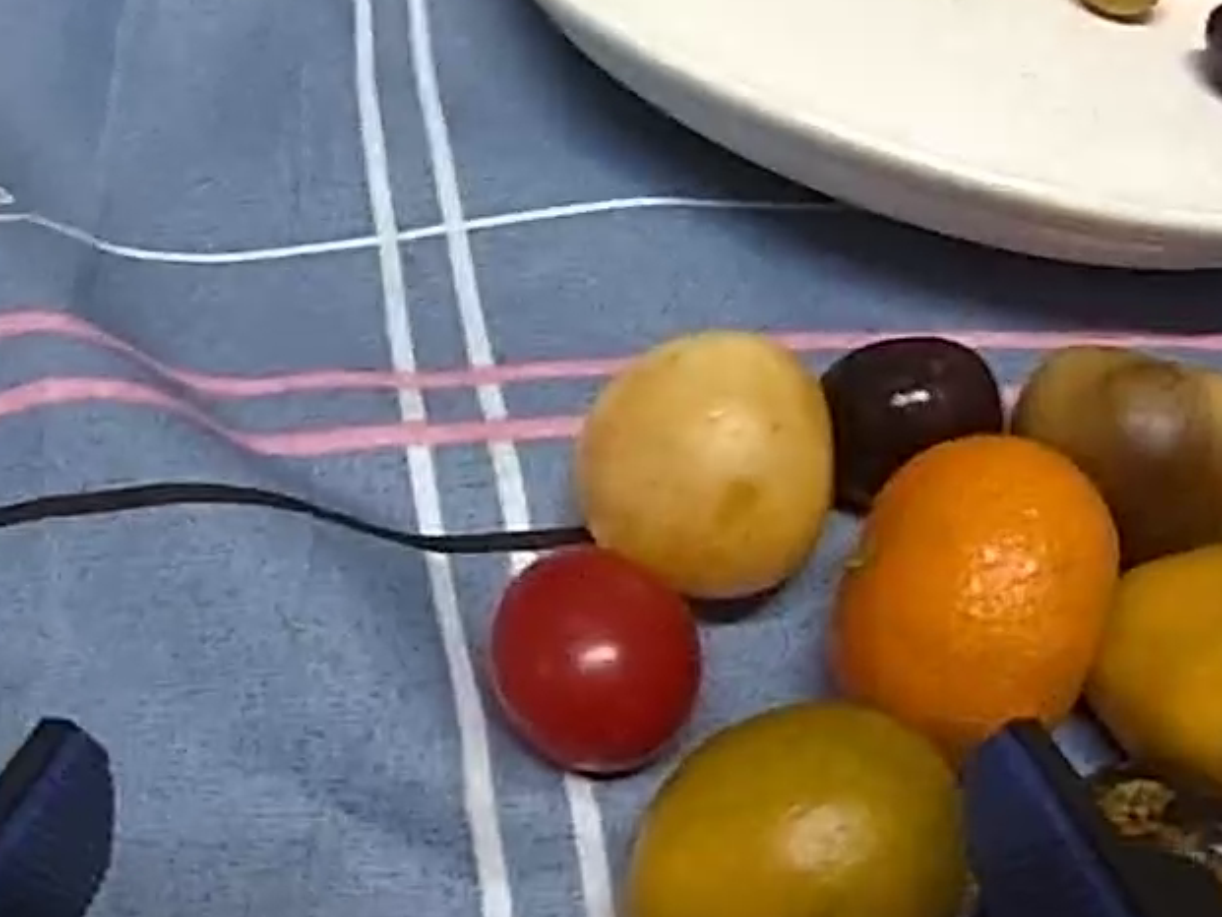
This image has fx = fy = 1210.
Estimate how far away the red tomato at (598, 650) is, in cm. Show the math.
Physical size ≈ 2.7 cm
Edges: (529, 744), (654, 577)
Size in the image = sqrt((654 - 529)^2 + (744 - 577)^2) = 209 px
Distance from the camera = focal length * physical size / size in the image = 1210 * 2.7 / 209 = 15.6 cm
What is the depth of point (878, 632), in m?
0.14
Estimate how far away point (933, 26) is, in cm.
28.2
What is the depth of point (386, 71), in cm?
26.4
